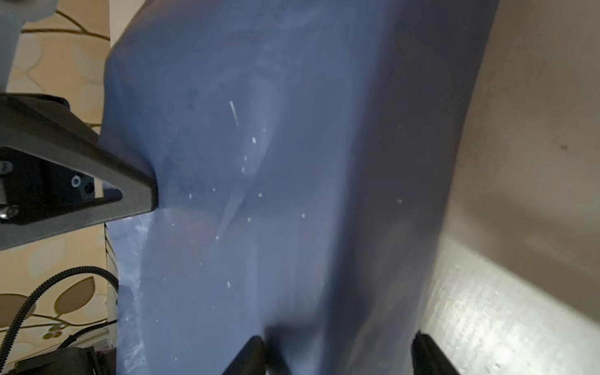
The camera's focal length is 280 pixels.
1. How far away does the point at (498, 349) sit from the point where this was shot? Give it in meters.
Around 0.106m.
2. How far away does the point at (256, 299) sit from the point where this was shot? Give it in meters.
Around 0.099m.
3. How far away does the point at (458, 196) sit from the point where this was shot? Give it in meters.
Around 0.113m.
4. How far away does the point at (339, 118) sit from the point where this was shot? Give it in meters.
Around 0.061m.
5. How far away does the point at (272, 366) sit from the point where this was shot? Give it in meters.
Around 0.094m.
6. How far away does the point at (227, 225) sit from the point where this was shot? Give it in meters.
Around 0.101m.
